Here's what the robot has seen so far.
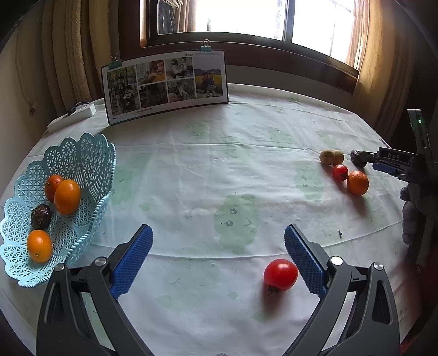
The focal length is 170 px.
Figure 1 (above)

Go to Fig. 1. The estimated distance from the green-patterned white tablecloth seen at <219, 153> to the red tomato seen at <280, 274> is 183 mm.
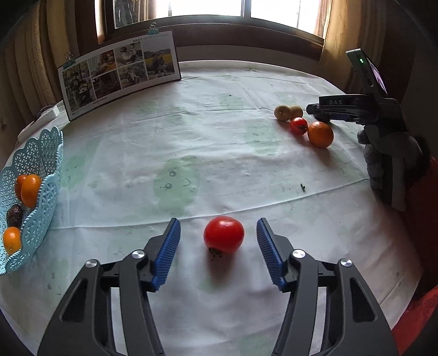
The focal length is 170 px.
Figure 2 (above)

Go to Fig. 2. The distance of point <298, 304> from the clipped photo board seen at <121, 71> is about 446 mm.
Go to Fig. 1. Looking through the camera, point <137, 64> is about 274 mm away.
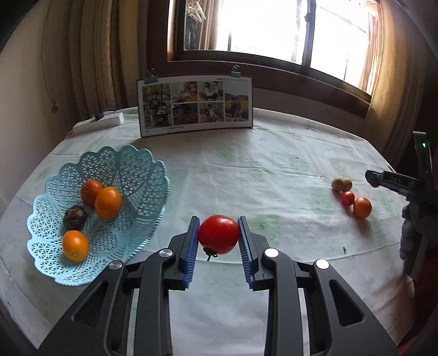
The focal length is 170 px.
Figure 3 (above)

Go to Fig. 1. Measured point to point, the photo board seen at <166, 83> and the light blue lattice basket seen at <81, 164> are 249 mm apart.
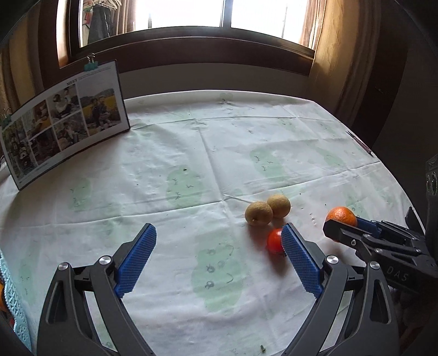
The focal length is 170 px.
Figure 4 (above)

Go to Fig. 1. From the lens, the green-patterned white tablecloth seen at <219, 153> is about 245 mm away.
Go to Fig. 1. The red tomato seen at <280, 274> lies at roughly 108 mm from the camera.
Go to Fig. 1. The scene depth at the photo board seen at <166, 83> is 321 mm.
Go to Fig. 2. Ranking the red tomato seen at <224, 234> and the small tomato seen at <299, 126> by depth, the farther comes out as the small tomato.
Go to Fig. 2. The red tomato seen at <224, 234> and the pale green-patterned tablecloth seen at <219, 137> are 135 mm apart.
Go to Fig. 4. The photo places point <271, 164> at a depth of 241 mm.
